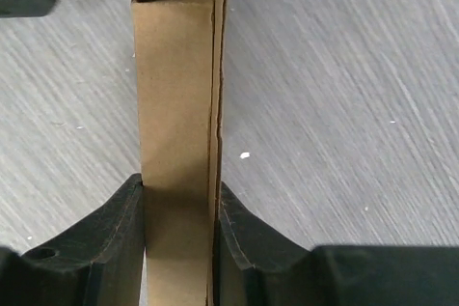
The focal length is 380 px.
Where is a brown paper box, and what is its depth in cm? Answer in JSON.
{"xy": [179, 15], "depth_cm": 10.4}
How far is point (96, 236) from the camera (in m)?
0.086
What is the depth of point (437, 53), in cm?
19.7
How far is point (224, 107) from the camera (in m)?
0.203
